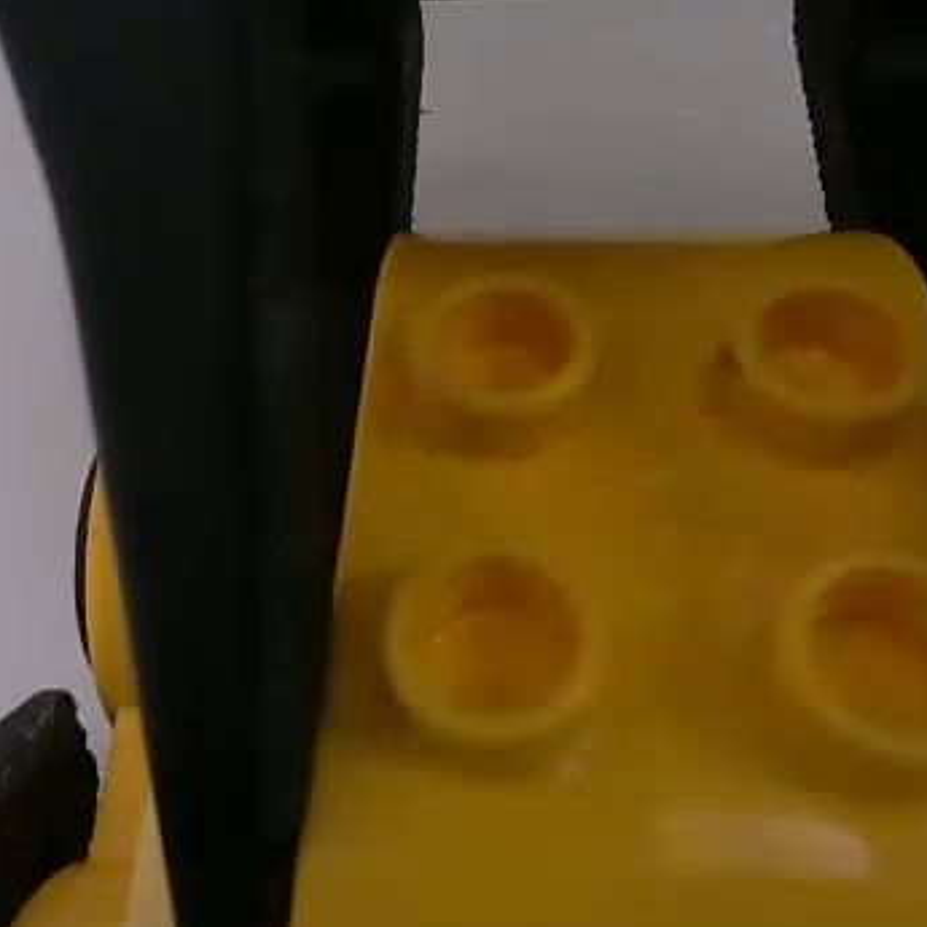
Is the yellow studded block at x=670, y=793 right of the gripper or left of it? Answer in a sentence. To line up with the yellow studded block at x=670, y=793, the gripper must shift right.
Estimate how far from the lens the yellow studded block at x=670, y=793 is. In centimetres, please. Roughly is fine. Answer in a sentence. From the lens, the yellow studded block at x=670, y=793 is about 5 cm away.
